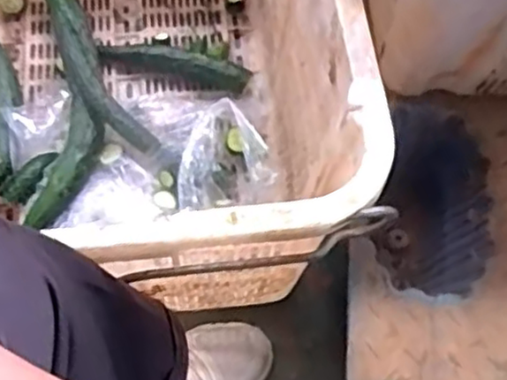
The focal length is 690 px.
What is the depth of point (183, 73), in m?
0.949
